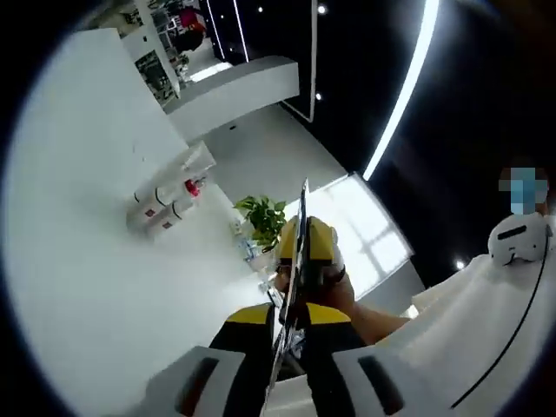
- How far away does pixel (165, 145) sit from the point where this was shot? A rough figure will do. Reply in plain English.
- In this image, the depth of pixel (165, 145) is roughly 57 centimetres.
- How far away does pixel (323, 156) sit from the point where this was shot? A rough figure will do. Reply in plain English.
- In this image, the depth of pixel (323, 156) is roughly 307 centimetres.
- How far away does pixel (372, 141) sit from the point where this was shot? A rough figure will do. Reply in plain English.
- In this image, the depth of pixel (372, 141) is roughly 243 centimetres.
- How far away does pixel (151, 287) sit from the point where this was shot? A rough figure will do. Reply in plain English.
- In this image, the depth of pixel (151, 287) is roughly 22 centimetres.
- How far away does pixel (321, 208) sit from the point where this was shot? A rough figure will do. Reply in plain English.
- In this image, the depth of pixel (321, 208) is roughly 281 centimetres.
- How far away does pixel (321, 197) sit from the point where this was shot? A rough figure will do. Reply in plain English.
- In this image, the depth of pixel (321, 197) is roughly 286 centimetres.
